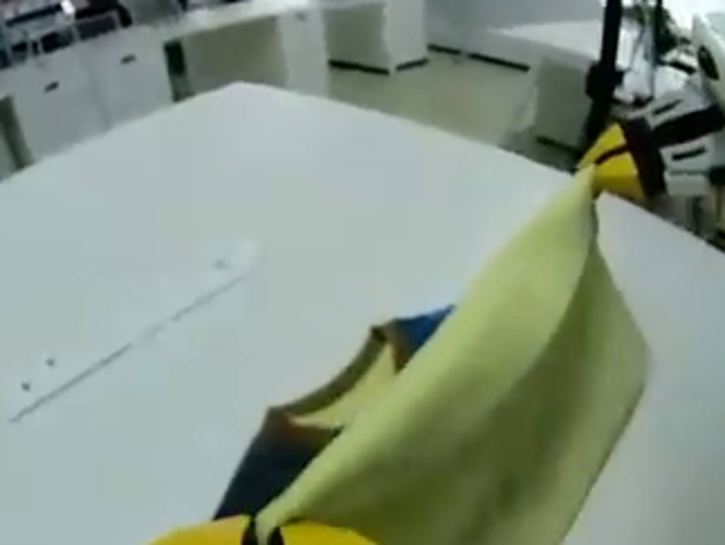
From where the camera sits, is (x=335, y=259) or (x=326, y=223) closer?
(x=335, y=259)

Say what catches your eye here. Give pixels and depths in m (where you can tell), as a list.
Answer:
- garment (490, 422)
- pale strip (135, 330): 0.395 m
- tan collar (333, 404): 0.337 m

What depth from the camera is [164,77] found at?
214.0 centimetres

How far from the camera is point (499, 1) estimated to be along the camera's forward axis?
4.061 m

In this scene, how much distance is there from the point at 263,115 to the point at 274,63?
2.263 m

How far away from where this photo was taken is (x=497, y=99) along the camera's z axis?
3.491 m

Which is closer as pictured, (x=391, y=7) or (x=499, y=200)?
(x=499, y=200)

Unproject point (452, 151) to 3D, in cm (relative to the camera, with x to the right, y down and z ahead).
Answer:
(14.3, -18.6, 71.5)

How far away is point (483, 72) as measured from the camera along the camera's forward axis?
421.5 cm

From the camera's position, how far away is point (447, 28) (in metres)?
4.537

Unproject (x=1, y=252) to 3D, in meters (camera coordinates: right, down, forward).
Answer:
(-0.471, -0.039, 0.499)

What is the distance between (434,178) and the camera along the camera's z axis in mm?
641

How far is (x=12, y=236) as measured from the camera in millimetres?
532

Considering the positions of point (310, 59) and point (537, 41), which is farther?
point (310, 59)

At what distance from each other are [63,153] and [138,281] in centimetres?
51.9

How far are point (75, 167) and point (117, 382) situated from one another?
1.794ft

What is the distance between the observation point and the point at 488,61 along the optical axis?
454.7 cm

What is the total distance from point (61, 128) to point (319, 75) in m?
1.780
